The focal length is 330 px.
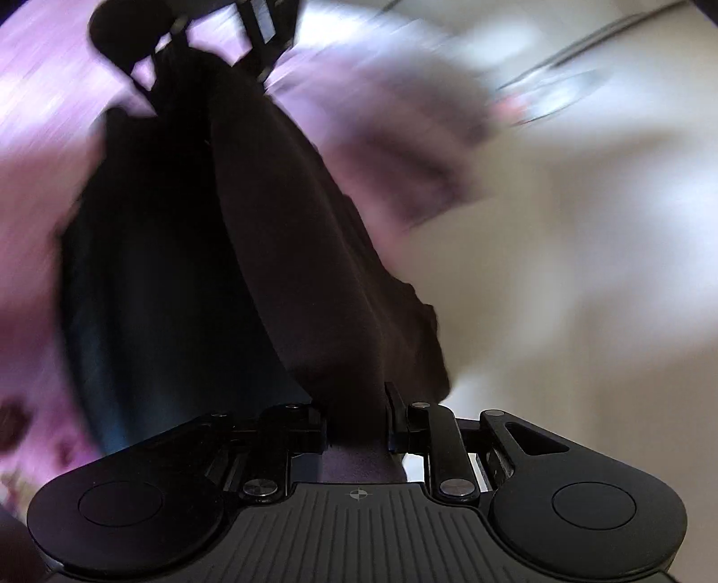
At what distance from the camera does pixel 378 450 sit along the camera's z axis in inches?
3.94

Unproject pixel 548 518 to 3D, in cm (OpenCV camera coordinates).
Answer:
(3.4, 3.6, 4.2)

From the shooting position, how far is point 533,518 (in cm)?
4.3

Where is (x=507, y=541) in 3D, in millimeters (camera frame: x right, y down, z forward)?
(24, 37, 39)

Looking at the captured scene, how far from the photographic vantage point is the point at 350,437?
0.330 ft

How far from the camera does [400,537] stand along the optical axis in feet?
0.143

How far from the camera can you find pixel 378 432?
0.330ft

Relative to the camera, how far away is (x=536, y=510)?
4.4 centimetres

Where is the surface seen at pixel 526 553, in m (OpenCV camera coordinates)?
(0.027, 0.038, 0.037)

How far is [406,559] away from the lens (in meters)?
0.039

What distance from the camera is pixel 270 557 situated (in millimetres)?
38

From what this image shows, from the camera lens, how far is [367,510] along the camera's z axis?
0.049 meters

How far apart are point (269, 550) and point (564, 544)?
48 mm
